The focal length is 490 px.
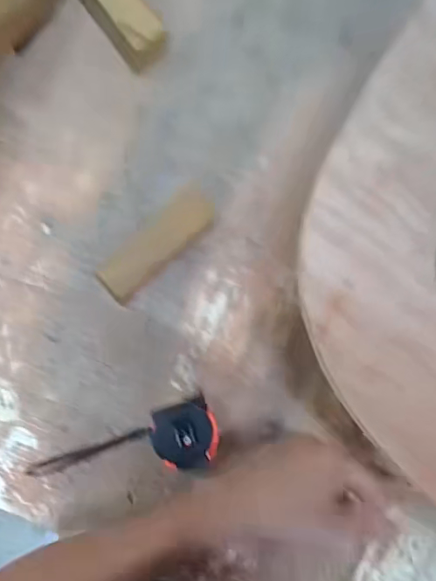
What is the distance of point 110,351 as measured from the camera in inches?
19.36

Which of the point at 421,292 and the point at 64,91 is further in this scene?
the point at 64,91

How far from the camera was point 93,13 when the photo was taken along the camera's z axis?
1.765ft

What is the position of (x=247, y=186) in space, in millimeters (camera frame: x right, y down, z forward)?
(26, -101, 550)

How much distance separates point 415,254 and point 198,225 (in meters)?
0.207

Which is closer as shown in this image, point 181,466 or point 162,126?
point 181,466

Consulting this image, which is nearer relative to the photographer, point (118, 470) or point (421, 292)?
point (421, 292)

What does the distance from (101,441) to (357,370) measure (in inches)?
10.00

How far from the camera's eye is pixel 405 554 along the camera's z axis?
1.621 feet

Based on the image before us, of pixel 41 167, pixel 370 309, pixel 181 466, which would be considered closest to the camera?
pixel 370 309

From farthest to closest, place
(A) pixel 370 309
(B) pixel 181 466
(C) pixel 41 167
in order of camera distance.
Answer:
(C) pixel 41 167
(B) pixel 181 466
(A) pixel 370 309

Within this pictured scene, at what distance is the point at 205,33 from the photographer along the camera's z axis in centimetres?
60.0

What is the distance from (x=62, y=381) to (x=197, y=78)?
35.1cm

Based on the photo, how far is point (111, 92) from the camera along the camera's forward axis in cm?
53.3

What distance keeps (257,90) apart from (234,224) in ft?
0.484

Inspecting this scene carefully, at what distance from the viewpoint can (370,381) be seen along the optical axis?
1.264ft

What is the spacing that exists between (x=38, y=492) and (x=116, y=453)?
0.292 ft

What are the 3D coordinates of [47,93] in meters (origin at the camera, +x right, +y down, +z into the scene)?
(-0.177, -0.196, 0.528)

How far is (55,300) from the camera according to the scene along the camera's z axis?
1.619 ft

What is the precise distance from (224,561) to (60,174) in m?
0.434

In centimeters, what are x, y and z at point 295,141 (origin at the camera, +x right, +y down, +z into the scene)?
(7.4, -14.5, 56.8)

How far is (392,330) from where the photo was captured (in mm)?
395

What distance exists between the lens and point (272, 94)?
583mm
